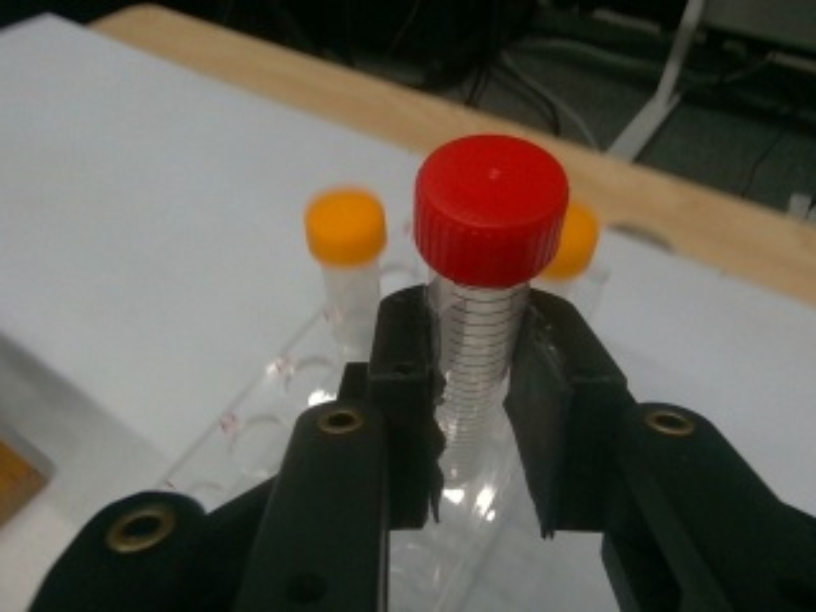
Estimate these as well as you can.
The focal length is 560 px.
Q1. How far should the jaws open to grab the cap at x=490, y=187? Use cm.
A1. approximately 1.6 centimeters

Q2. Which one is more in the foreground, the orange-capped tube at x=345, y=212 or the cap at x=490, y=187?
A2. the cap

